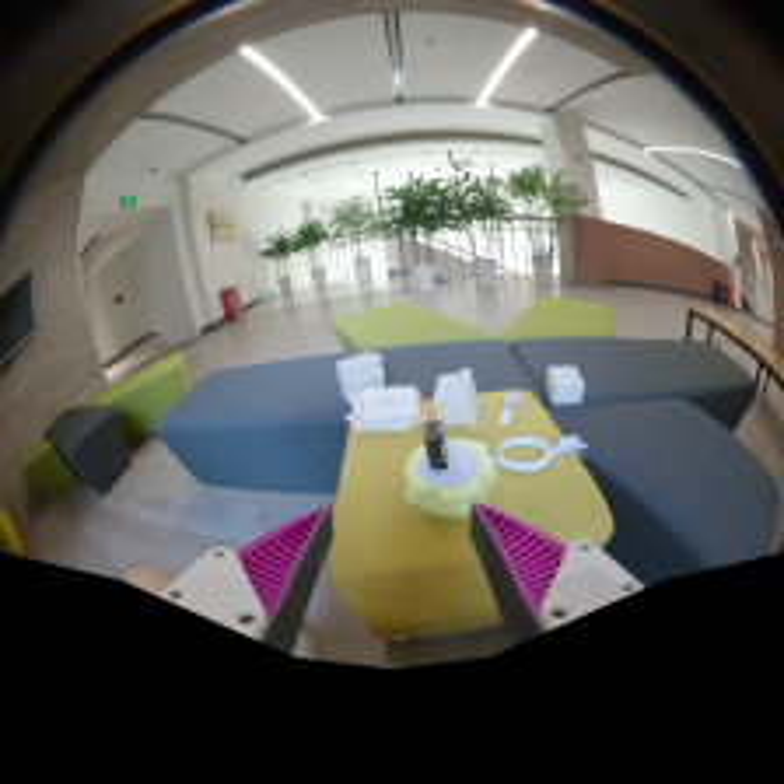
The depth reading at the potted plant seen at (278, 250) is 552 centimeters.
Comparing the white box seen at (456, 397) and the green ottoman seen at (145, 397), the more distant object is the green ottoman.
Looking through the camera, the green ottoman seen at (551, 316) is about 128 centimeters away.
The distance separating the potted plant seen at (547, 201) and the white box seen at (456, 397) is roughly 434 centimeters.
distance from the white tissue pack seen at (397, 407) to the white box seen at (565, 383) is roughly 40 centimeters
